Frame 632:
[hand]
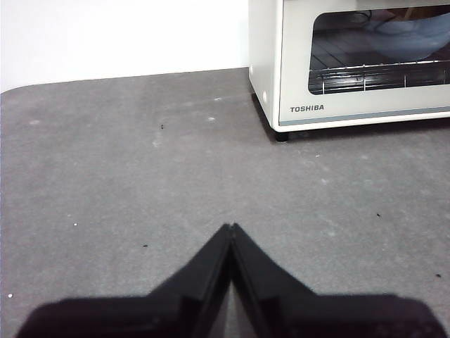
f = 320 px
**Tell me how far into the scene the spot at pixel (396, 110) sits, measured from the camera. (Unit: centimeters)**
39

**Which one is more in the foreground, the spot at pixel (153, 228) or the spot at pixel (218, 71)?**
spot at pixel (153, 228)

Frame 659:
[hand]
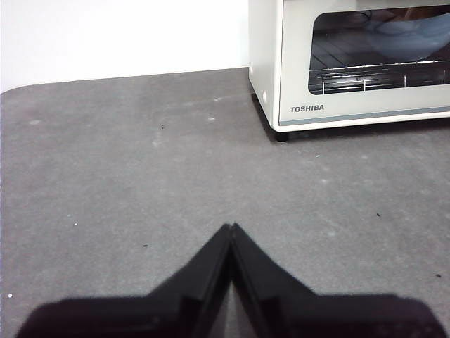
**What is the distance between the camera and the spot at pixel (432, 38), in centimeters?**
36

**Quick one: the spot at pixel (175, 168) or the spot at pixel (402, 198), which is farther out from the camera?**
spot at pixel (175, 168)

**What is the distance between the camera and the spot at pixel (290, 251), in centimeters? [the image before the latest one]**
27

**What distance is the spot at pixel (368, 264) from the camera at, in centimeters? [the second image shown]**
25

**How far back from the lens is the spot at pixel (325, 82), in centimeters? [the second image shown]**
37

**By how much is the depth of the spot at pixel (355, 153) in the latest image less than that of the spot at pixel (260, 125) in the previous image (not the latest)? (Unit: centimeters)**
8

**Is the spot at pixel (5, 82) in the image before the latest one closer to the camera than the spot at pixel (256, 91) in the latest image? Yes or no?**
No

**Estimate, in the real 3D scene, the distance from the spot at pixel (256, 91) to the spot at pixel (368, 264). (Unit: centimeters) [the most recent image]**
30

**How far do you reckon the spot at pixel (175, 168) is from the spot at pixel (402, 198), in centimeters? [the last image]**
25

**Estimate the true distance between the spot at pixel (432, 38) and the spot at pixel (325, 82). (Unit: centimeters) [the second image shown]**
13

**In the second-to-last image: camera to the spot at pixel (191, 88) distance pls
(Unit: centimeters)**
61

